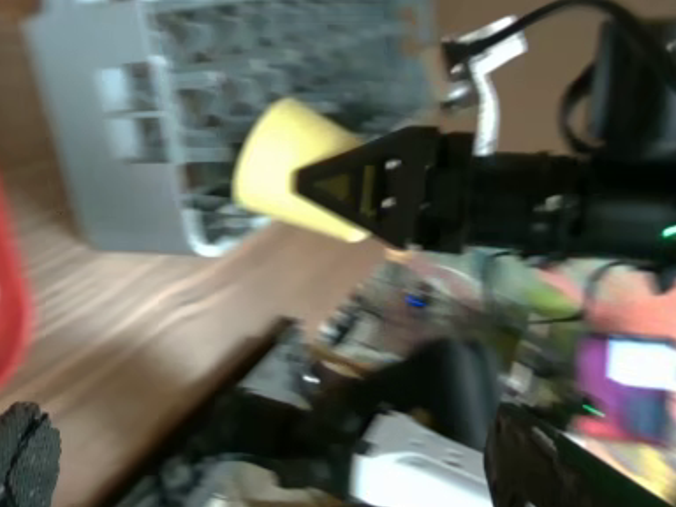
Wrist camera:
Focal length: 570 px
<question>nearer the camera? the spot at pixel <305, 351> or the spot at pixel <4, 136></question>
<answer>The spot at pixel <4, 136></answer>
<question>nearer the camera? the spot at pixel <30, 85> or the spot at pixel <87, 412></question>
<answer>The spot at pixel <30, 85></answer>
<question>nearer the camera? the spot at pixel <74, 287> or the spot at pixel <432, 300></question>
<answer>The spot at pixel <74, 287></answer>
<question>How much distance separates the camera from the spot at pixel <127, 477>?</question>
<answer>456 millimeters</answer>
